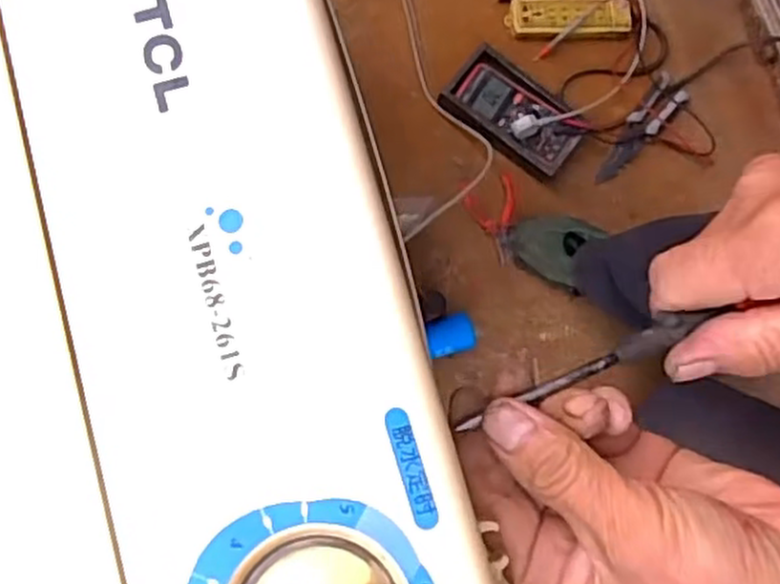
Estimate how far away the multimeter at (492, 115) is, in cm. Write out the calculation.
Opposite edges: (458, 72), (569, 158)
Actual size parallel to the image plane ~ 22.7 cm
Size in pixels = sqrt((569 - 458)**2 + (158 - 72)**2) = 140 px
Focal length ~ 750 px
Depth = focal length * actual size / size in pixels = 750 * 22.7 / 140 = 121.6 cm
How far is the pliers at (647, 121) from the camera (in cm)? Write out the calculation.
Opposite edges: (681, 83), (606, 182)
Actual size parallel to the image plane ~ 19.6 cm
Size in pixels = sqrt((681 - 606)**2 + (182 - 83)**2) = 124 px
Depth = focal length * actual size / size in pixels = 750 * 19.6 / 124 = 118.5 cm
